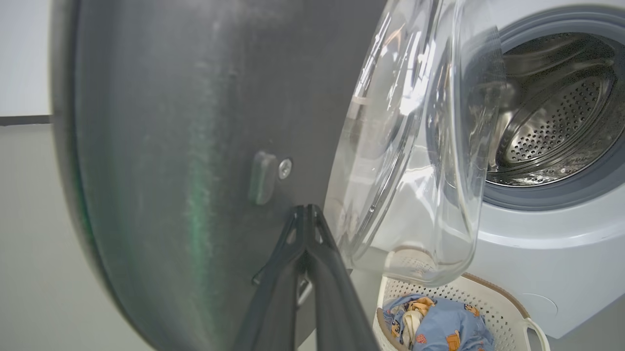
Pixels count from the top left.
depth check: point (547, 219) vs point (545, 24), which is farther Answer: point (547, 219)
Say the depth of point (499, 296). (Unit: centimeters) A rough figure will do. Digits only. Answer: 47
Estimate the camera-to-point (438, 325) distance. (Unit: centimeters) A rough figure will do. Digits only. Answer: 45
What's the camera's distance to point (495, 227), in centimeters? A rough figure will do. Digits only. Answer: 48
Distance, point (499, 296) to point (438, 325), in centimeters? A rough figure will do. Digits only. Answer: 15
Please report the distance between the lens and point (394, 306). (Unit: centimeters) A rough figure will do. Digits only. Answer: 53
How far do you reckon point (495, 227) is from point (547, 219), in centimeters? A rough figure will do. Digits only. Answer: 9
